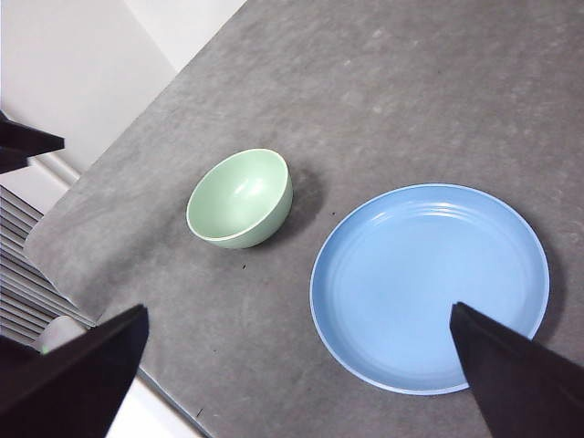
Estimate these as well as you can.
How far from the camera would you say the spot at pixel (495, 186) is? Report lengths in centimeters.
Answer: 40
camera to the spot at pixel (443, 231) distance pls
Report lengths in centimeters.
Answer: 39
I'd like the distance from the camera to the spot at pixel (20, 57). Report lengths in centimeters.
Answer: 110
